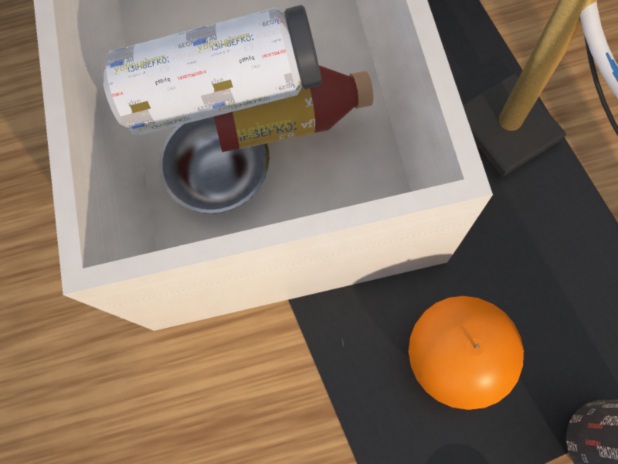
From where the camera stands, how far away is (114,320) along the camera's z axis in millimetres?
518

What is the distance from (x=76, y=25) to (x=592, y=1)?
0.36 metres

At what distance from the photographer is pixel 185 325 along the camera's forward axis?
20.17 inches

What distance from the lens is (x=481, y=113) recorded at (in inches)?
20.97

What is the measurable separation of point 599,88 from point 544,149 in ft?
0.43

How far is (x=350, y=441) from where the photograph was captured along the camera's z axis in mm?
475

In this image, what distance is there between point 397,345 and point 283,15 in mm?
274

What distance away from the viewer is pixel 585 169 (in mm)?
528

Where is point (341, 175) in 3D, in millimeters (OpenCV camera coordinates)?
(30, -51, 537)

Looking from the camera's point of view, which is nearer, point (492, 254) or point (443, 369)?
point (443, 369)

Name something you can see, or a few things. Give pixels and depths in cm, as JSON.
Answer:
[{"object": "bowl", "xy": [210, 168], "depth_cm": 54.4}, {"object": "bottle", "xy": [296, 111], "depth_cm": 47.7}, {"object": "jar", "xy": [211, 70], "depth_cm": 40.9}]

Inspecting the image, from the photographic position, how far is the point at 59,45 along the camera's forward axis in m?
0.40

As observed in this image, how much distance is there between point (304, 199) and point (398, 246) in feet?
0.46

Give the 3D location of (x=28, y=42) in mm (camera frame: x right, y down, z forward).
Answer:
(-287, -194, 607)

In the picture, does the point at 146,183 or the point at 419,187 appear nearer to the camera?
the point at 419,187

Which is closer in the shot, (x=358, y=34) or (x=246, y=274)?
(x=246, y=274)

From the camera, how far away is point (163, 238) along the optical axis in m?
0.53

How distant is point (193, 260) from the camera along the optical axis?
0.35m
